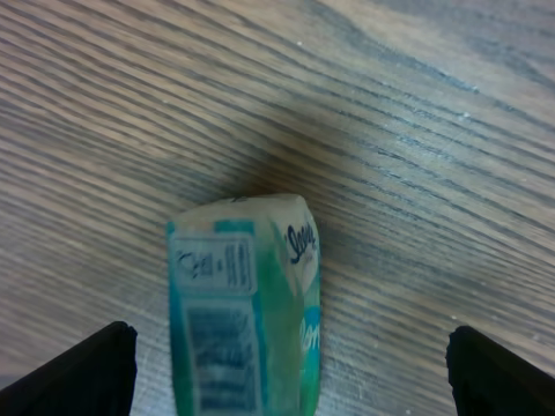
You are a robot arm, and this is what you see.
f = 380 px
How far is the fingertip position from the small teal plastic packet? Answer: Approx. 1.3 in
